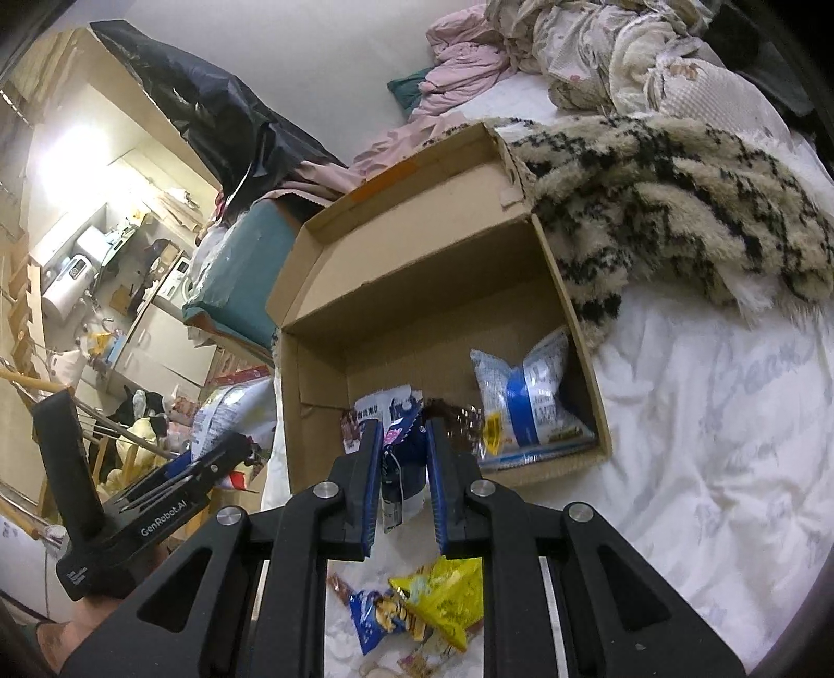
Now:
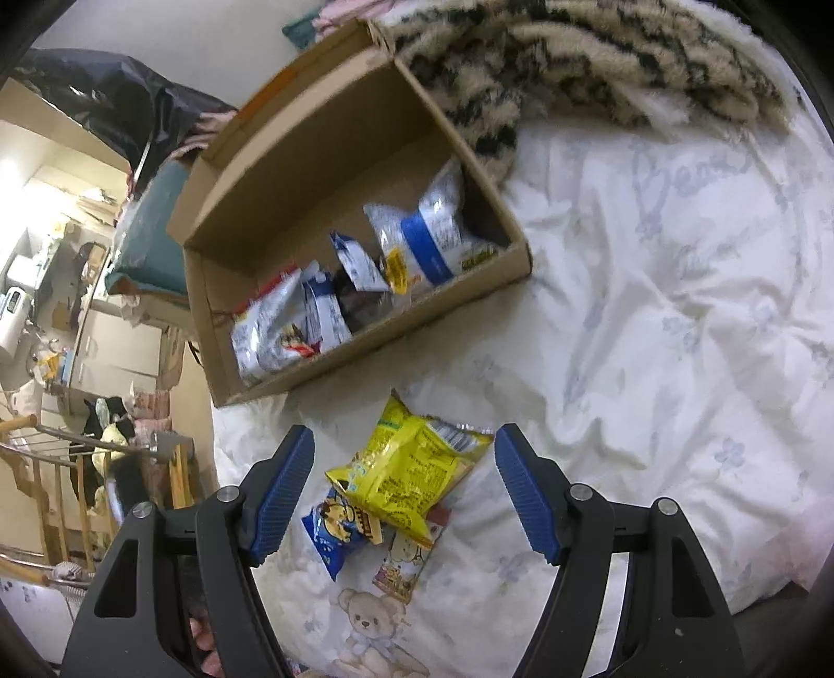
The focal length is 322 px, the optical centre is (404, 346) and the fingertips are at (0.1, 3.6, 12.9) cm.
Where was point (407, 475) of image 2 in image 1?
[461, 598]
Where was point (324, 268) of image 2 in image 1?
[416, 394]
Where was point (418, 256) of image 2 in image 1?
[514, 423]
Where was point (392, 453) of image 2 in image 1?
[455, 581]
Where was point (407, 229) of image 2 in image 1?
[511, 398]
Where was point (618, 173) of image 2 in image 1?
[700, 364]
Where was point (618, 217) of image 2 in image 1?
[689, 409]
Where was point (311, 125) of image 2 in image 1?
[440, 256]
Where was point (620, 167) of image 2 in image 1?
[703, 357]
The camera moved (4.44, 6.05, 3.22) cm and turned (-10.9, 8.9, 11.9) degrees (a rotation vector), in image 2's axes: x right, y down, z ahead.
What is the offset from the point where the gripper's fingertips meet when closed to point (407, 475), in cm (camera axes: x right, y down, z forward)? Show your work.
Match in image 1: (461, 598)
Lens distortion: too large to triangulate
Estimated depth ~ 18.9 cm
Right of the camera ~ 0.2 cm
Down from the camera ~ 8.0 cm
Offset = (right, down, depth) - fingertips = (0.2, 8.0, 18.9) - (0.1, 3.6, 12.9) = (0.1, 4.4, 6.0) cm
If I closed now, would that point be between the fingertips? no
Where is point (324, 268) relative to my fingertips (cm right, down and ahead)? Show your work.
Match in image 1: (416, 394)
Lens distortion: small
Corrected for the turn = (416, 394) rotated by (10.9, -8.9, -11.9) degrees = (369, 334)
Shift in y = 334 - 268 = 66 px
Pixels from centre = 334 - 346 = -12 px
Depth = (focal length * move down - pixels from centre * move ahead) / shift = (322 * 6.05 - (-12) * 3.22) / 66 = (1948.1 - (-38.64)) / 66 = 1986.74 / 66 = 30.1 cm
Right of the camera ~ -7.7 cm
Down from the camera ~ -7.7 cm
Offset = (right, down, depth) - fingertips = (-7.7, -7.7, 30.1) - (0.1, 3.6, 12.9) = (-7.8, -11.3, 17.2) cm
If I closed now, would that point be between the fingertips? no
